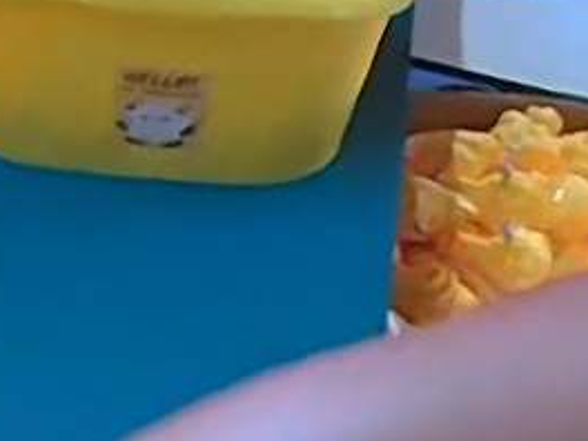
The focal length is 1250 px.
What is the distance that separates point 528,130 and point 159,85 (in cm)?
62.4

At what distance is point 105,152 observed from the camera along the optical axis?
527 mm

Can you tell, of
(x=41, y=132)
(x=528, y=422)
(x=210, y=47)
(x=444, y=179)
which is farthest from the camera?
(x=444, y=179)

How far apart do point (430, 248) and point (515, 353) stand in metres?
0.61

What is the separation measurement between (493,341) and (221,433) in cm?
10.5

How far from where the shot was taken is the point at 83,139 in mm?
524

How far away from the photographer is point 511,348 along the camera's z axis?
39.2 cm

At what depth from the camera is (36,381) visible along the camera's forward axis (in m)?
0.47

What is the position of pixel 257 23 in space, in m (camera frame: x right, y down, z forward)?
(-0.014, -0.074, 0.468)

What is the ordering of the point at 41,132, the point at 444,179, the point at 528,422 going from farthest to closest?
the point at 444,179 → the point at 41,132 → the point at 528,422

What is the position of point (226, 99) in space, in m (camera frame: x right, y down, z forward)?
(-0.027, -0.049, 0.505)

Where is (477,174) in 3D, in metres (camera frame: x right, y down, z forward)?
(0.143, -0.037, 1.018)

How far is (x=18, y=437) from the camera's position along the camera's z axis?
1.513 ft

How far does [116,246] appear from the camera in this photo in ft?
1.69

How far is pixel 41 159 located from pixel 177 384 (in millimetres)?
118

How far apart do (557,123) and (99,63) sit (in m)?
0.67

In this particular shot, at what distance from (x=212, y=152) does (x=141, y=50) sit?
0.07 metres

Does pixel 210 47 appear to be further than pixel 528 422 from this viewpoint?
Yes

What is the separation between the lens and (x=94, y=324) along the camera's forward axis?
49.4cm

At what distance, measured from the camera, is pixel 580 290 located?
42.1cm

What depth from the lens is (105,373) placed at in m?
0.49

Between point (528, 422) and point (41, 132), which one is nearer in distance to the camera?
point (528, 422)
